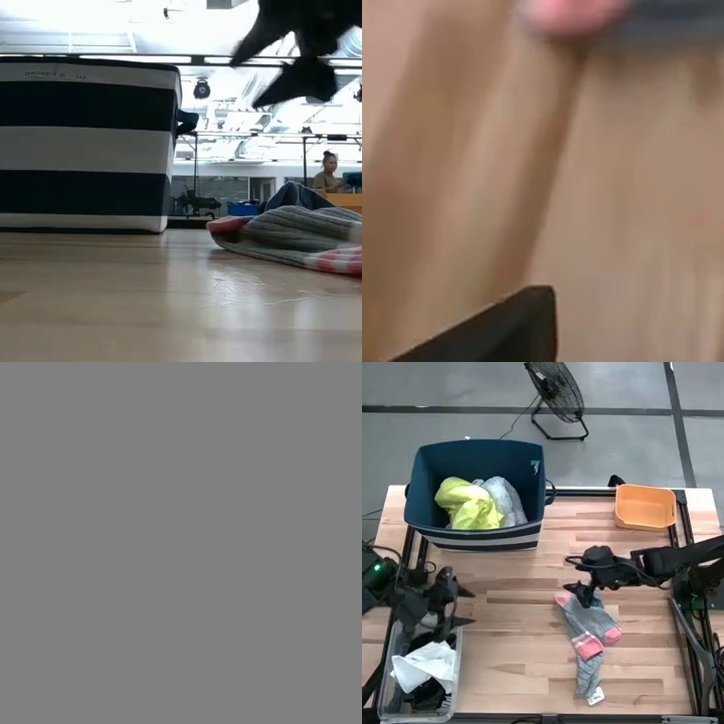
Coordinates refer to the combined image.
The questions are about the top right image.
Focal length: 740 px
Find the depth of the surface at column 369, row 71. about 40.0 centimetres
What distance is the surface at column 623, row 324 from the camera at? about 32.6 centimetres
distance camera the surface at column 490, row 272 about 34.0 centimetres
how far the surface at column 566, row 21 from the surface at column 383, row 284 about 15.8 centimetres
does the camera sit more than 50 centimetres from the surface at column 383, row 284 no
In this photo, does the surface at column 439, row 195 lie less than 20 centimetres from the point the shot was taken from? no
